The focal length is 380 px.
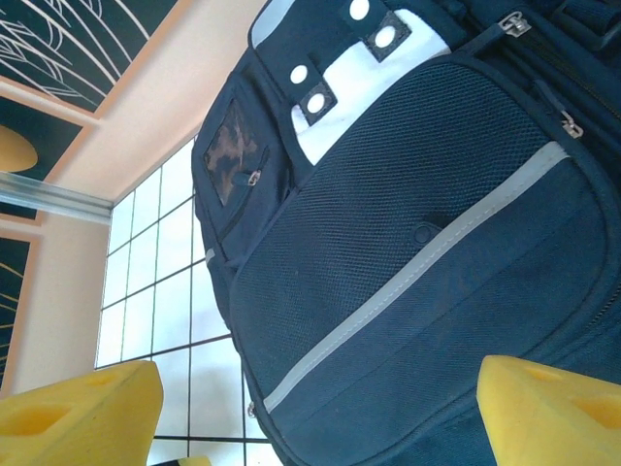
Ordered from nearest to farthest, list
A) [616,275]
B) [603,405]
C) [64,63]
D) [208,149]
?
1. [603,405]
2. [616,275]
3. [208,149]
4. [64,63]

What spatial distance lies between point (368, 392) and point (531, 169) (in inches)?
4.94

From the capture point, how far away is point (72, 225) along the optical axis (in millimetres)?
758

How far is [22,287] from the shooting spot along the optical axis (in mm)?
670

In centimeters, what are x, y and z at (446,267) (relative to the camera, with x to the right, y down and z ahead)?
(6.0, 1.3, 16.7)

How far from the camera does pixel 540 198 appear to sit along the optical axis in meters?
0.144

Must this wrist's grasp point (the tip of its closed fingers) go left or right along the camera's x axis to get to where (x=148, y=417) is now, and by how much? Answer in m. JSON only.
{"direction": "left", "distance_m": 0.040}

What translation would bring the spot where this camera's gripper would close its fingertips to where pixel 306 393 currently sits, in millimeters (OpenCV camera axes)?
(-4, 56, 128)

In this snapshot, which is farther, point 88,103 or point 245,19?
point 88,103

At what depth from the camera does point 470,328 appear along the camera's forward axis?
0.157 meters

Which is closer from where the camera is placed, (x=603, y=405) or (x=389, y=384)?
(x=603, y=405)

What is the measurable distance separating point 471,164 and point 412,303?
0.225 feet

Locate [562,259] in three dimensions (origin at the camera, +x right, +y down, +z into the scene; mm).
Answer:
(91, 8, 137)

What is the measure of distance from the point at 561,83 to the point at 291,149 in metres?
0.160

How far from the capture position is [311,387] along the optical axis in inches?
8.57

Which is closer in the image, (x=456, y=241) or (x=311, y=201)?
(x=456, y=241)

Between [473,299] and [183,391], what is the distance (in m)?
0.393

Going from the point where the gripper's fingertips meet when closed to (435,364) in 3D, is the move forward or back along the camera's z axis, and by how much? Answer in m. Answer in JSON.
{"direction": "forward", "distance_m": 0.072}

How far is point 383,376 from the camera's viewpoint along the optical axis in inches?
7.24

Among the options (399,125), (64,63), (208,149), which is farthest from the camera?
(64,63)

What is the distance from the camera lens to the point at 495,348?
5.87 inches

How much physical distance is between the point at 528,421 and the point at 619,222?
0.090 meters

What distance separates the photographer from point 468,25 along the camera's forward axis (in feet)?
0.691

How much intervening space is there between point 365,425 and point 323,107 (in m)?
0.194

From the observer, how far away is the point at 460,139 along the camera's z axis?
181mm

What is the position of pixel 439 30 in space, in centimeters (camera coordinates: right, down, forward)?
(7.3, -11.6, 21.4)

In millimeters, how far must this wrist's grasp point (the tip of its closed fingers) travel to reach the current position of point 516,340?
93
